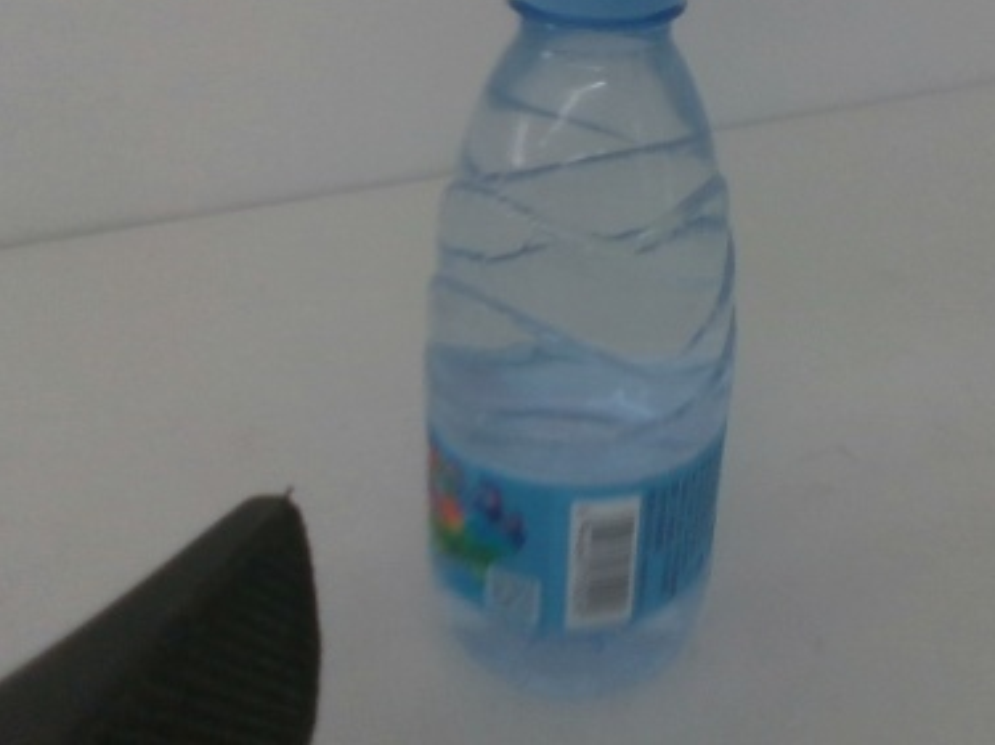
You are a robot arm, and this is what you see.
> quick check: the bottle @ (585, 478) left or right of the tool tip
left
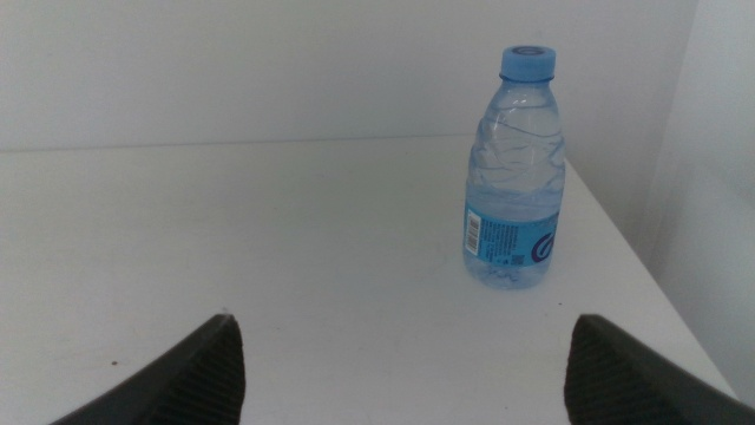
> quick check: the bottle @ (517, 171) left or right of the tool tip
right
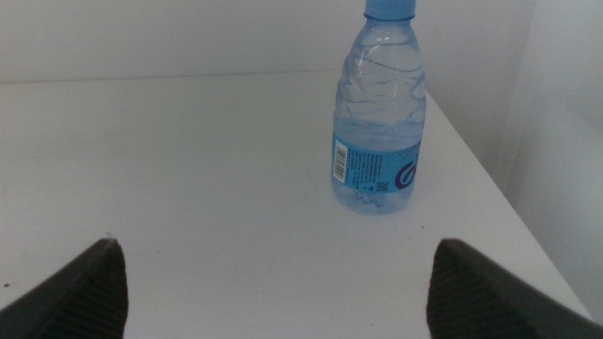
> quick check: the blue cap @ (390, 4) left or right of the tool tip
right
